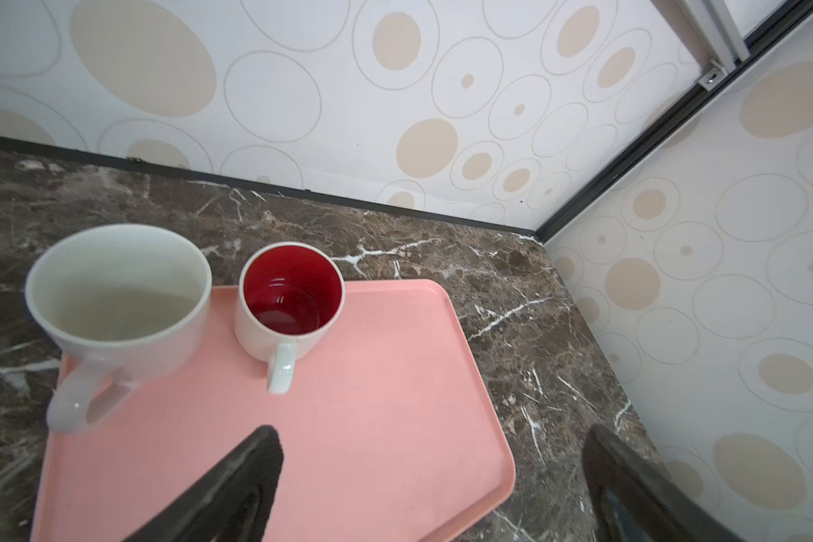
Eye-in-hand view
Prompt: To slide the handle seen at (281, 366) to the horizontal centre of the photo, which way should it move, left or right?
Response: right

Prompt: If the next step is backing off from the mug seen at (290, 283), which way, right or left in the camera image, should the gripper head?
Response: right

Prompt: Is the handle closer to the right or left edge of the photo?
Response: left

